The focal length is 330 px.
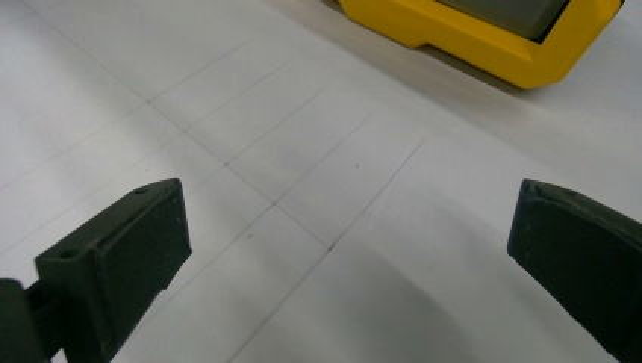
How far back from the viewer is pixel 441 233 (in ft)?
0.432

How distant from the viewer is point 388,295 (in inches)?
4.62

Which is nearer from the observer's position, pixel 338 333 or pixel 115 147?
pixel 338 333

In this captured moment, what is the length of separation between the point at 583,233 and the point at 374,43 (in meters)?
0.165

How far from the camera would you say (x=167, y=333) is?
0.107 meters

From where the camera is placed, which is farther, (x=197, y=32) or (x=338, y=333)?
(x=197, y=32)

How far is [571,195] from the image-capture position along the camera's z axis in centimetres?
7.7

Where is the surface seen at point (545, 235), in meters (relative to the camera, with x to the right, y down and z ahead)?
(0.054, 0.013, 0.078)

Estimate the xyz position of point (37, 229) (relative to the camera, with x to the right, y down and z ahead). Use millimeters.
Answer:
(-109, 19, 126)

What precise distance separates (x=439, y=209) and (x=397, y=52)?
107 millimetres

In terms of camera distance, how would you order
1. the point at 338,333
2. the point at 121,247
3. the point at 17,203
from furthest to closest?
the point at 17,203, the point at 338,333, the point at 121,247

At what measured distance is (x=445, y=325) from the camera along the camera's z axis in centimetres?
11.2

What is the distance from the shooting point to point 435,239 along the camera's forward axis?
0.426ft

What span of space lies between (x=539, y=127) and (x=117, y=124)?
8.24 inches

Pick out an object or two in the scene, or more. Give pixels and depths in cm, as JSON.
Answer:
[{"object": "organizer", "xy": [486, 40], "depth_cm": 16.5}]

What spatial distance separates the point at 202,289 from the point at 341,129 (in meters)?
0.094

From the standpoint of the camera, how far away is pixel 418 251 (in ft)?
0.416

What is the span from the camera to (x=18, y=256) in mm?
120
